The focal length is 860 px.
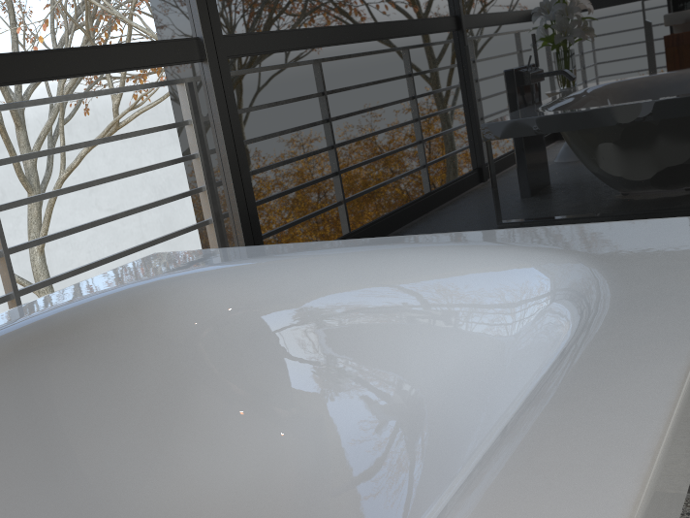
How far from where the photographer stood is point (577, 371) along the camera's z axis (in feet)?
2.95

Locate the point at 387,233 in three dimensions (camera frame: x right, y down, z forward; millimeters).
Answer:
(153, -94, 3130)

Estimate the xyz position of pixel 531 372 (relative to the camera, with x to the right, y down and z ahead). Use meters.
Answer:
(0.28, 0.17, 1.30)

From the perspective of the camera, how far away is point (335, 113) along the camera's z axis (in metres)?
3.10

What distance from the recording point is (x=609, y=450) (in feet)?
2.36

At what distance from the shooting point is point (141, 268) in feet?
6.32

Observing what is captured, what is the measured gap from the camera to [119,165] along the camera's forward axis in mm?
4671

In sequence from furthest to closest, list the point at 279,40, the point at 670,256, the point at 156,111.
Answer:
the point at 156,111 → the point at 279,40 → the point at 670,256

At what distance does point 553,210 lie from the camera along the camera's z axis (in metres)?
2.81

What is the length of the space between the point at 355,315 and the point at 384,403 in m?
0.17

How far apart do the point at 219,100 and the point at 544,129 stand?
125cm

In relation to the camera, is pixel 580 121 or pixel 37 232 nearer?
pixel 580 121

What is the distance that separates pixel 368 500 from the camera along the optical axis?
1544 millimetres

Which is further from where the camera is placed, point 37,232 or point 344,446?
point 37,232

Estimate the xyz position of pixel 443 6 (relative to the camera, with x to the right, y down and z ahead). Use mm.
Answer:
(321, -824, 2805)

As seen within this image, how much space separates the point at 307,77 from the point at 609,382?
7.95 feet

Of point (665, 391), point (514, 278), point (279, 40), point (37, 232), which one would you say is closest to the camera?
point (665, 391)

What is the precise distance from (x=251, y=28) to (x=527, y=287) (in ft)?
6.90

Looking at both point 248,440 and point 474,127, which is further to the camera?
point 474,127

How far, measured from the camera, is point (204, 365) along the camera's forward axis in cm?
171

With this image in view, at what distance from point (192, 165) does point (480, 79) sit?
15.1 ft

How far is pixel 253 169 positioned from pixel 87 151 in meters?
13.8

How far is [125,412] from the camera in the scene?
64.1 inches
